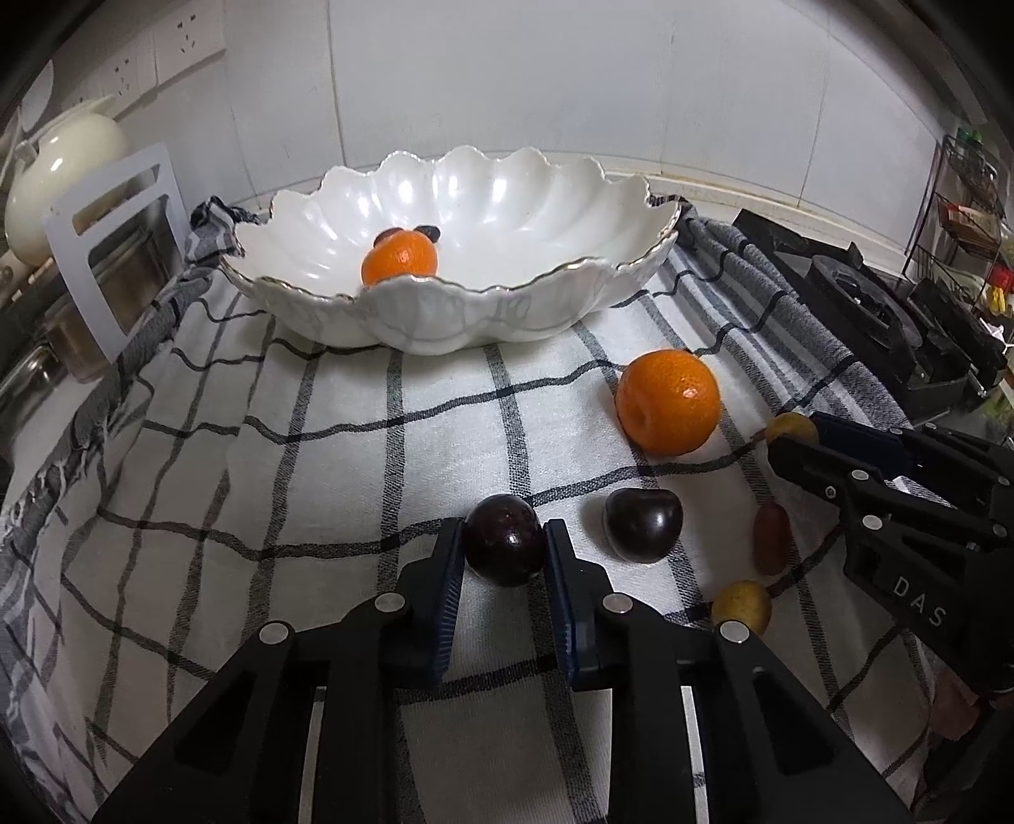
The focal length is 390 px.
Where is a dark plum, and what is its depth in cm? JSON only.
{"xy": [506, 539], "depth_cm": 10.8}
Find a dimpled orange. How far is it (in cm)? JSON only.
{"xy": [668, 402], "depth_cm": 13.7}
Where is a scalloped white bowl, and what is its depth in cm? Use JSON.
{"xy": [590, 279], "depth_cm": 13.9}
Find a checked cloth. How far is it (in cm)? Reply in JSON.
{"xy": [355, 444], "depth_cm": 16.6}
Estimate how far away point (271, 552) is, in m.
0.130
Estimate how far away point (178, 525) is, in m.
0.134
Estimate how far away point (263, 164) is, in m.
0.272
